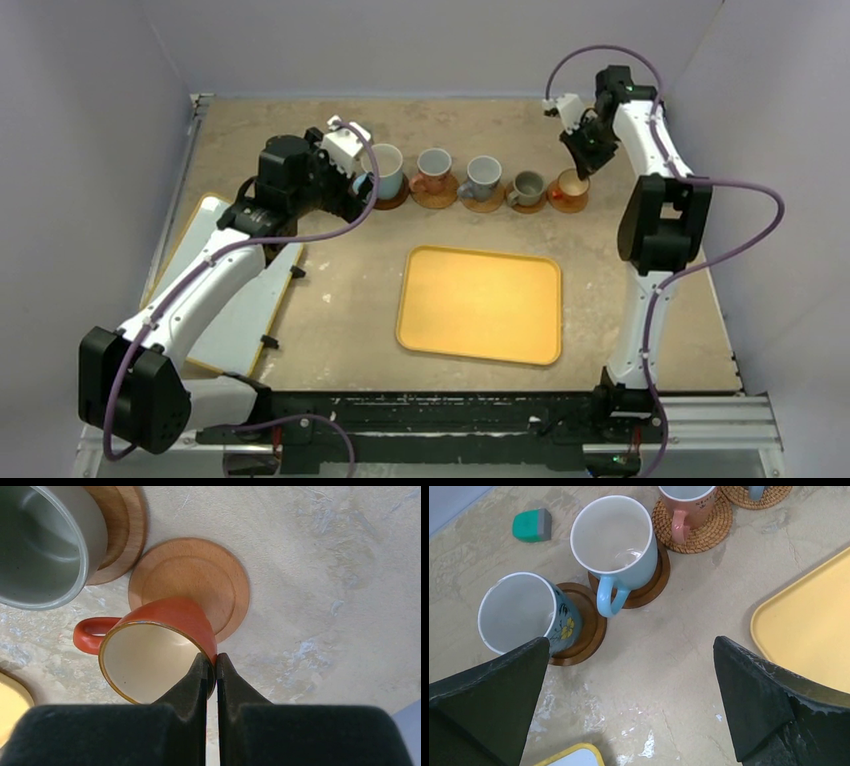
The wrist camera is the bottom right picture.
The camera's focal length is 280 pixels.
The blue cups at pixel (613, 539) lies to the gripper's left.
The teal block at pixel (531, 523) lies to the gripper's left.
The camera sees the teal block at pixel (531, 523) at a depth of 0.398 m.
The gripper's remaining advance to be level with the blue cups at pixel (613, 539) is 0.192 m.
